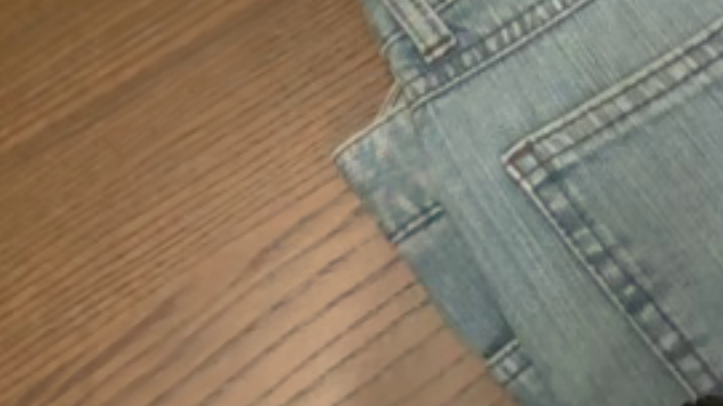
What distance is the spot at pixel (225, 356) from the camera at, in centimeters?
The spot at pixel (225, 356) is at a depth of 32.8 centimeters.
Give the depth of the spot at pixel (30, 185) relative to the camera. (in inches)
Along the camera's viewing axis, the spot at pixel (30, 185) is 13.7 inches out.
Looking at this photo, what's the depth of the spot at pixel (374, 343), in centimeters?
The spot at pixel (374, 343) appears at a camera distance of 32.3 centimeters.
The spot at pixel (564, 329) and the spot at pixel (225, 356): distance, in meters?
A straight line from the spot at pixel (564, 329) to the spot at pixel (225, 356) would be 0.123 meters long.
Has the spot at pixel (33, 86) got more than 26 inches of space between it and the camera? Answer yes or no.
no
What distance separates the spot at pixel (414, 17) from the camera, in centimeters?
The range from the camera to the spot at pixel (414, 17) is 29.3 centimeters.
